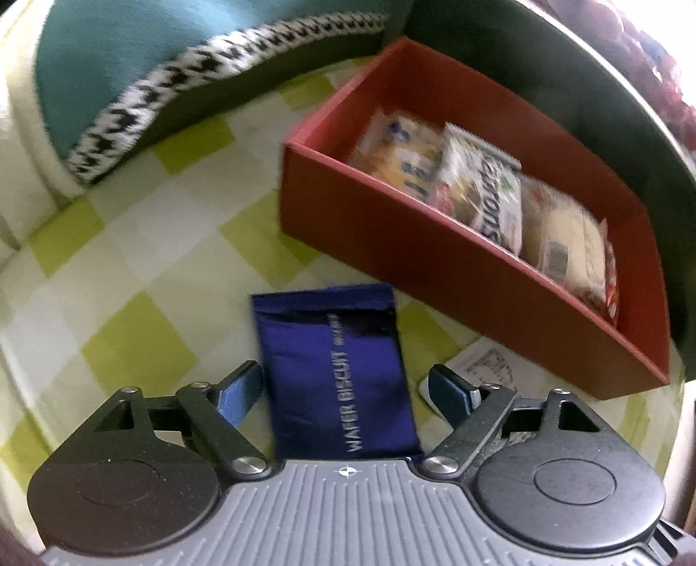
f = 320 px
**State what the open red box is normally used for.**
It is normally used for holding and storing small items.

**Need depth of the dark blue wafer biscuit packet @ x=335, y=370 from the camera.**
Approximately 0.155 m.

**Quick one: pixel x=554, y=419 or the red box @ x=392, y=244, which is farther out from the camera?**
The red box @ x=392, y=244.

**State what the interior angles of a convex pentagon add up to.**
The interior angles of a convex pentagon add up to 540 degrees.

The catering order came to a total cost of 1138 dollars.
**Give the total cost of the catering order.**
1138 dollars

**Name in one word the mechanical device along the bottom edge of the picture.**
Gripper

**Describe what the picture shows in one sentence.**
A gripper is positioned around a dark blue wafer biscuit packet on a green and white checked cloth, next to a red box of packaged snacks.

